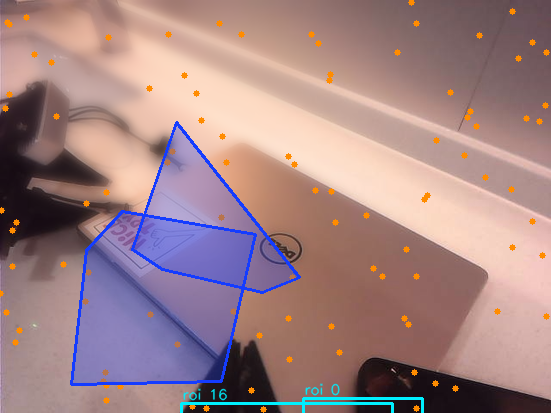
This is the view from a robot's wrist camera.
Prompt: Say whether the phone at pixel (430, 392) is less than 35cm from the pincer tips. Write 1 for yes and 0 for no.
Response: 1

